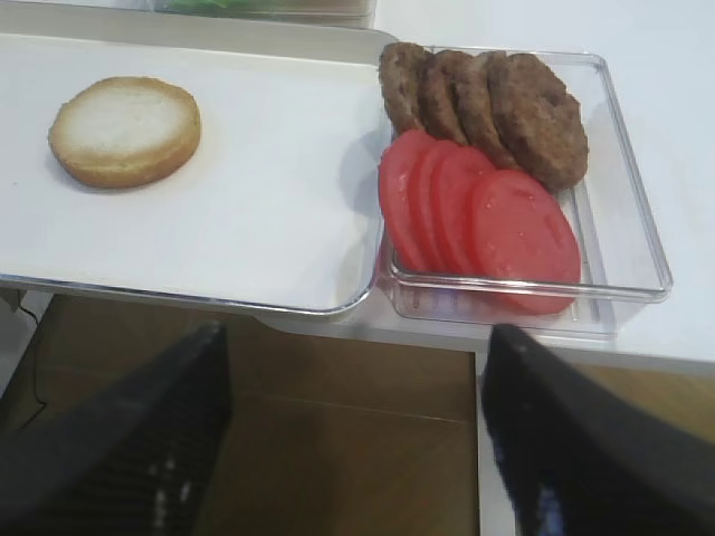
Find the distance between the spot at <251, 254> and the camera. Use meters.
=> 0.323m
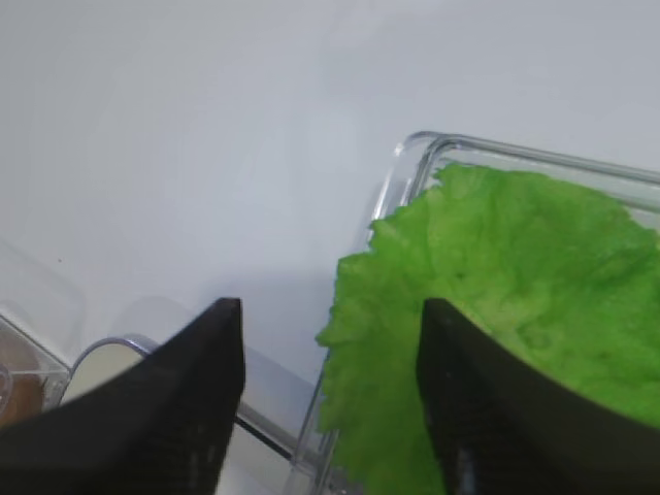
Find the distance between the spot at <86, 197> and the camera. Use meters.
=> 0.316m
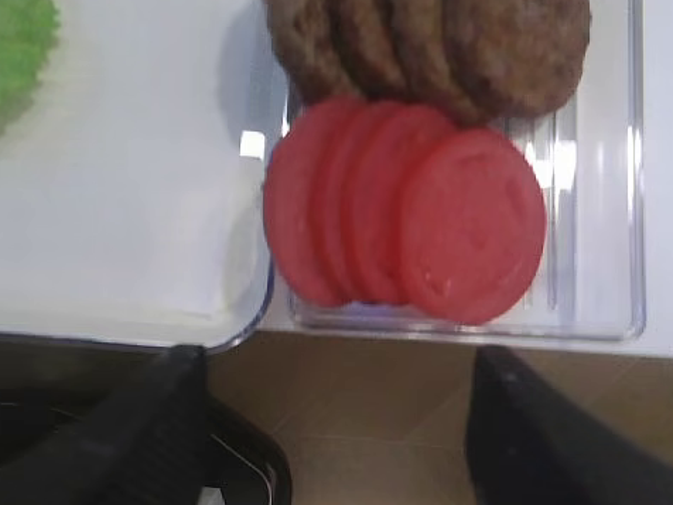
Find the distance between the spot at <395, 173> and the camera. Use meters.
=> 0.253m
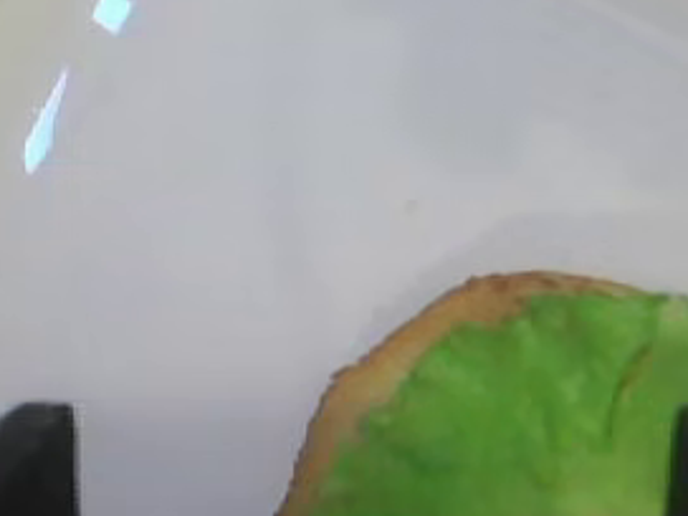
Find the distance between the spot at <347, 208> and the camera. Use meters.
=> 0.244m
